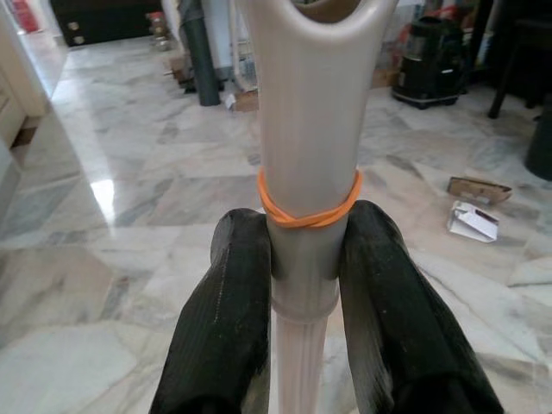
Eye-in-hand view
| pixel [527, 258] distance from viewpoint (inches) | 41.7 |
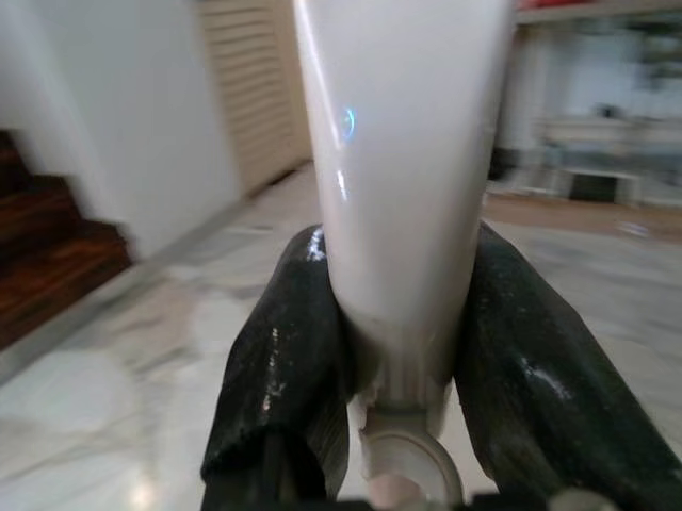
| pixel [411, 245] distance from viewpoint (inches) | 2.2 |
